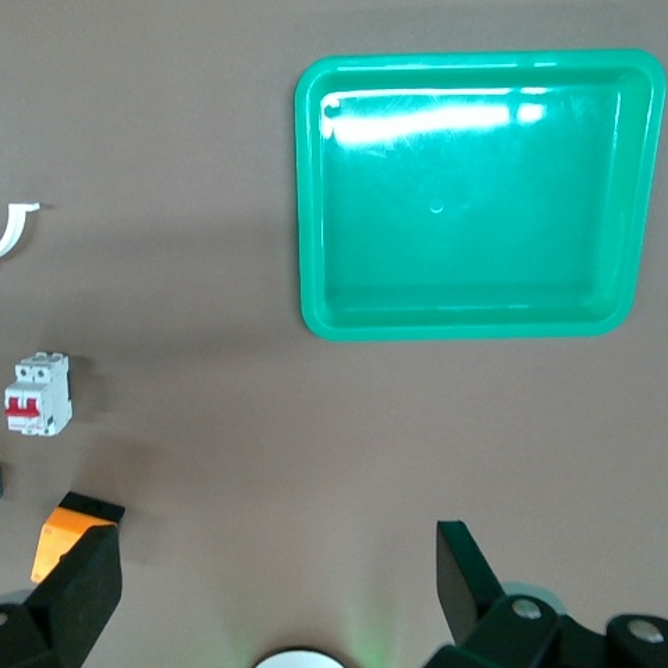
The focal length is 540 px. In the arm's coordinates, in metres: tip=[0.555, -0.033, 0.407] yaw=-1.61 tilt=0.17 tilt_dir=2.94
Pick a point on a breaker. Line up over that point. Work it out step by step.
Breaker: pixel (36, 400)
Going straight down, the gripper lands at: (308, 286)
Error right in the image ≈ -0.268 m
Error up in the image ≈ -0.102 m
Image right, in the arm's axes = (cos(yaw), sin(yaw)) = (cos(-1.61), sin(-1.61)) = (-0.039, -0.999)
Image up, in the arm's axes = (-sin(yaw), cos(yaw)) = (0.999, -0.039)
Move = error right × image right + error up × image up = -0.268 × (-0.039, -0.999) + (-0.102) × (0.999, -0.039) = (-0.091, 0.272) m
Target = tip + move = (0.555, -0.033) + (-0.091, 0.272) = (0.464, 0.239) m
Length of the move = √((-0.091)² + 0.272²) = 0.287 m
Lined up already (within 0.02 m)? 0.287 ≥ 0.02, so no
